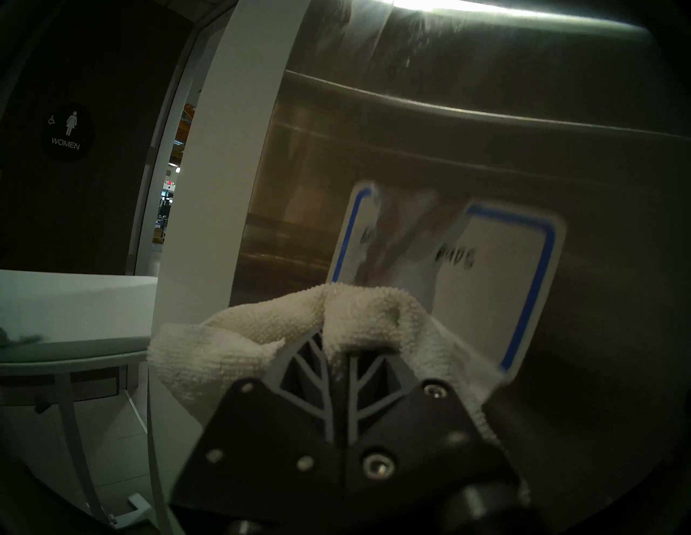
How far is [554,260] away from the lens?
0.214 ft

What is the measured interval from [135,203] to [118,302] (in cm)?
119.3

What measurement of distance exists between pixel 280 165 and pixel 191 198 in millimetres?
240

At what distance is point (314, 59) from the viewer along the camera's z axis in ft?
0.420

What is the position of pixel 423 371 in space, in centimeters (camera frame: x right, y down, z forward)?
(2.7, 3.5, 8.4)

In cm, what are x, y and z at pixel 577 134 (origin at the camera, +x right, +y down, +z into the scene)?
(6.8, -3.8, 6.2)

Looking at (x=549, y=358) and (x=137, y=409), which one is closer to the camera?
(x=549, y=358)

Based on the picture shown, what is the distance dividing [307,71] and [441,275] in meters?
0.127

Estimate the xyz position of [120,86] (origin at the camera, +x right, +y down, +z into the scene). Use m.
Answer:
(-1.176, -0.956, 1.098)

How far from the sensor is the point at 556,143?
0.214 ft

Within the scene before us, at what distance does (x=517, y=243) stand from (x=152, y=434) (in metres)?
0.550

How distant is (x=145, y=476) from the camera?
96.7 cm

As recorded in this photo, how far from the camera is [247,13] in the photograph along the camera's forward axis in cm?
30.3

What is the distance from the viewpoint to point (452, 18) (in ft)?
0.280

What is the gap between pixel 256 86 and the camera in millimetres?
253

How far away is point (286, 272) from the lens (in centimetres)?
12.5

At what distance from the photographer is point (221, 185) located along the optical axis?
0.886 feet

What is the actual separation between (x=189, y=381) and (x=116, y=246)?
5.727 ft

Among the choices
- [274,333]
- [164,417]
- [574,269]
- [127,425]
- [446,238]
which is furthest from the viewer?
[127,425]

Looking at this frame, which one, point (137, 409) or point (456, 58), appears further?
point (137, 409)

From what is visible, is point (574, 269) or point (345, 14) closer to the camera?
point (574, 269)

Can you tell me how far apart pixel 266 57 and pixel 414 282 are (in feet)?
0.965

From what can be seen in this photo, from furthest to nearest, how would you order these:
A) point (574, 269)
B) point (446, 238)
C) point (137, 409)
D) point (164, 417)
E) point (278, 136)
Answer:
point (137, 409)
point (164, 417)
point (278, 136)
point (446, 238)
point (574, 269)
